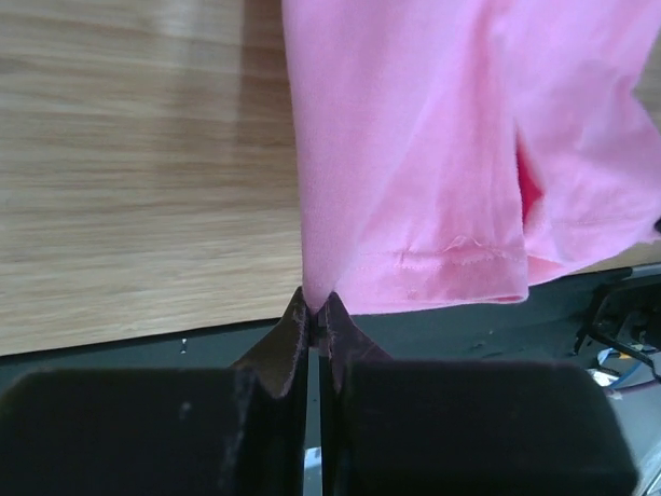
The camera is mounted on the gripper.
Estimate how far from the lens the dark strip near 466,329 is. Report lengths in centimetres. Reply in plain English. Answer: The camera is separated from the dark strip near 466,329 by 29.6 centimetres.
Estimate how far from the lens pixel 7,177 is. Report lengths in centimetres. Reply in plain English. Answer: The camera is separated from pixel 7,177 by 14.5 centimetres.
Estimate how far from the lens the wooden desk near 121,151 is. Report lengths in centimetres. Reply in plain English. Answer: The camera is separated from the wooden desk near 121,151 by 15.7 centimetres.
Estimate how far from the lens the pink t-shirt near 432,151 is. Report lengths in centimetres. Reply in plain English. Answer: The camera is separated from the pink t-shirt near 432,151 by 20.2 centimetres.
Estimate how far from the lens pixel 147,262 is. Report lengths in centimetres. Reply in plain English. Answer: The camera is separated from pixel 147,262 by 18.0 centimetres.
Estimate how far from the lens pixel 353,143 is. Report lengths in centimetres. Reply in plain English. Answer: The camera is separated from pixel 353,143 by 18.4 centimetres.
